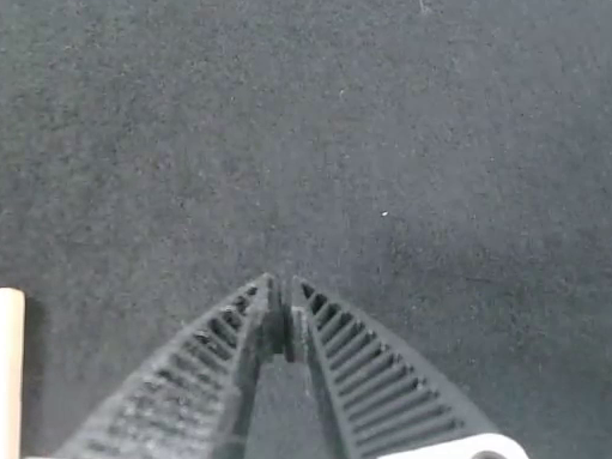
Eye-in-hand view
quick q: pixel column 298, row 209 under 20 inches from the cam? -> yes
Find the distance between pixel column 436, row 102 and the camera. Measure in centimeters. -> 19.1 centimeters or so.
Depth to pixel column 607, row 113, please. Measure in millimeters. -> Depth: 190 millimeters.
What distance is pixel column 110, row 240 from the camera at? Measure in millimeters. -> 177 millimeters or so.
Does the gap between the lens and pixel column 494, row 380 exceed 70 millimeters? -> yes
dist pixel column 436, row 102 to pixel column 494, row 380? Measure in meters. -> Just about 0.095 meters.
